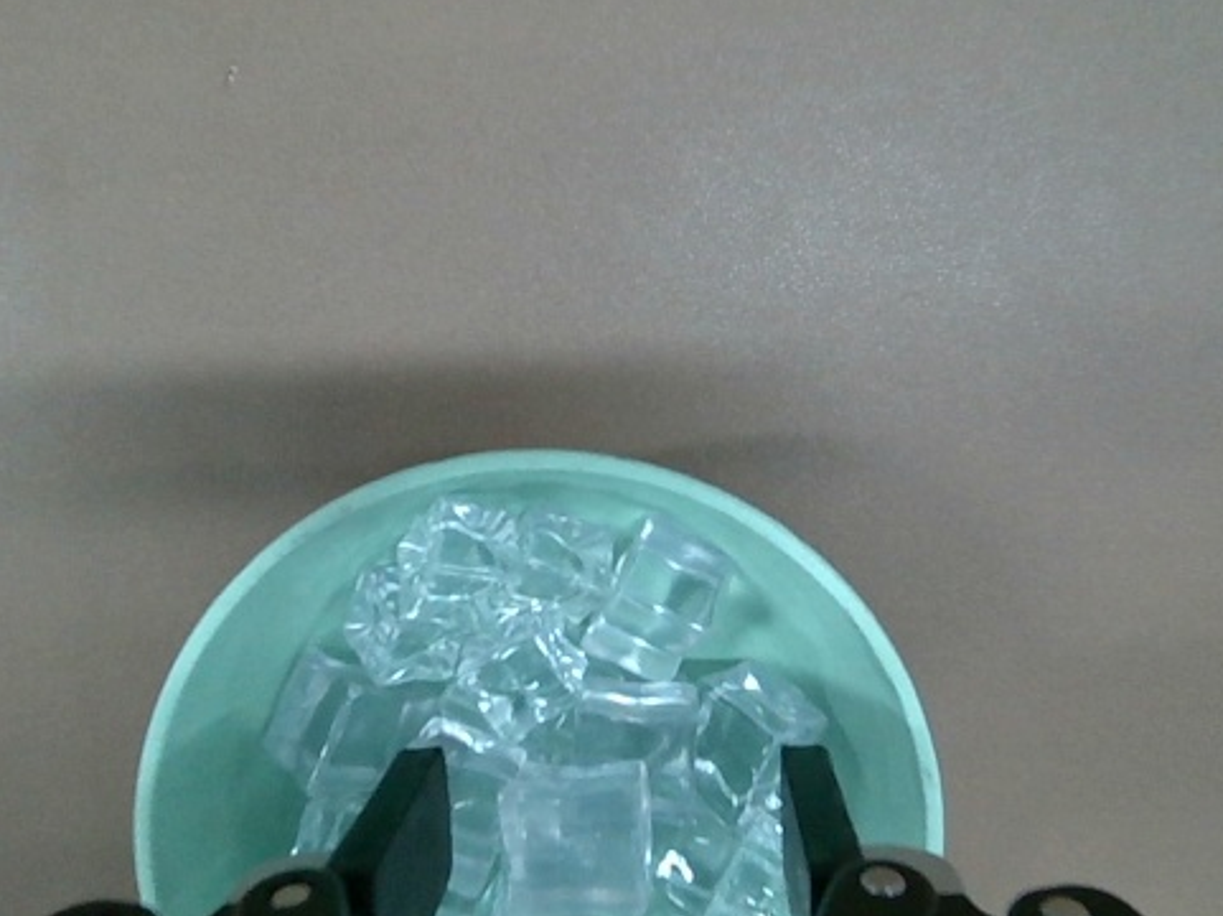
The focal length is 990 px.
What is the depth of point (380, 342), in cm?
20.7
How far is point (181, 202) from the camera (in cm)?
20.3
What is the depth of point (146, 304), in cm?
20.5
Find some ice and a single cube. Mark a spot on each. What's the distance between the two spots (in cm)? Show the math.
Ice: pixel (558, 779), depth ≈ 19.4 cm
Single cube: pixel (575, 848), depth ≈ 19.4 cm
Difference in the image plane ≈ 1.4 cm
Depth difference = 19.4 - 19.4 = 0.0 cm
Total distance = sqrt(difference in the image plane^2 + depth difference^2) = sqrt(1.4^2 + 0.0^2) = 1.4 cm
